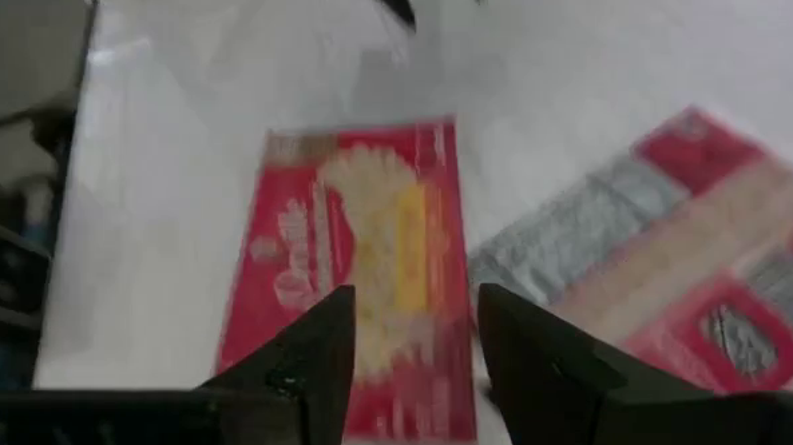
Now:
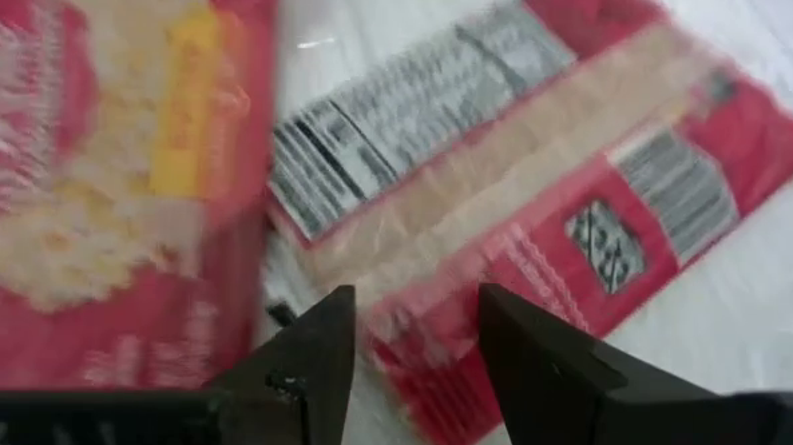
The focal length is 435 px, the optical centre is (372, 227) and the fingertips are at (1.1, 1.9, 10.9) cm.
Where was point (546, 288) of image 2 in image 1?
[691, 371]
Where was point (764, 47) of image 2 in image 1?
out of view
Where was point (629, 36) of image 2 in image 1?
[734, 173]
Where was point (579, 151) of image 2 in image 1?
[703, 265]
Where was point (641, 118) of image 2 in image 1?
[754, 237]
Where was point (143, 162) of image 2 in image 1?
[389, 288]
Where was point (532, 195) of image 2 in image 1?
[669, 300]
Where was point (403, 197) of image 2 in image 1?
[566, 303]
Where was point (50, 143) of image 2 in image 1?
[330, 277]
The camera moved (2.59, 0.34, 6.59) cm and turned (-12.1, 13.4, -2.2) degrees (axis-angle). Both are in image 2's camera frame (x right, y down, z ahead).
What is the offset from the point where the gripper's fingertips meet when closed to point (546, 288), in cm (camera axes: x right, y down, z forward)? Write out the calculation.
In image 1: (691, 371)
Lens distortion: small, but the shift is too small to rely on once the turn is undone
Depth by eye: about 11.4 cm
Right of the camera = (x - centre x) * depth / focal length = (546 - 372) * 11.4 / 435 = 4.6 cm
Down from the camera = (y - centre y) * depth / focal length = (288 - 227) * 11.4 / 435 = 1.6 cm
Offset = (right, down, depth) - fingertips = (4.6, 1.6, 11.4) - (1.1, 1.9, 10.9) = (3.5, -0.3, 0.5) cm
If I closed now, would that point be between the fingertips? maybe
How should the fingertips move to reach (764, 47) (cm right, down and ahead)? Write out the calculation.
In image 1: out of view, so can't triangulate
Depth by eye: about 16.7 cm
Right of the camera: about 15.2 cm
Down from the camera: about -7.0 cm
Offset = (right, down, depth) - fingertips = (15.2, -7.0, 16.7) - (1.1, 1.9, 10.9) = (14.1, -8.9, 5.8) cm
If I closed now, would that point be between the fingertips? no
